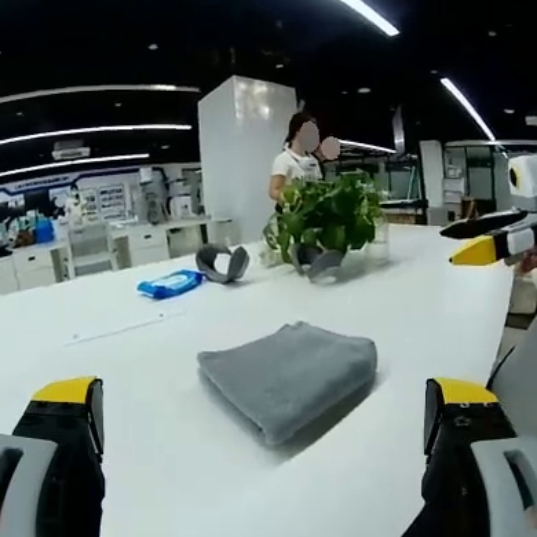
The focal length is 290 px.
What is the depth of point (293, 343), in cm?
38.4
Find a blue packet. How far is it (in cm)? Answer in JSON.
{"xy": [178, 282], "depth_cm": 75.8}
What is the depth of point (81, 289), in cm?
80.8
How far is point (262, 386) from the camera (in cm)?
29.5
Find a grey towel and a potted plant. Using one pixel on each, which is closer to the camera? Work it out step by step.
Grey towel: pixel (291, 375), depth ≈ 31.0 cm
Potted plant: pixel (328, 218), depth ≈ 81.9 cm
Comparison: 31.0 < 81.9
Closer to the camera: grey towel
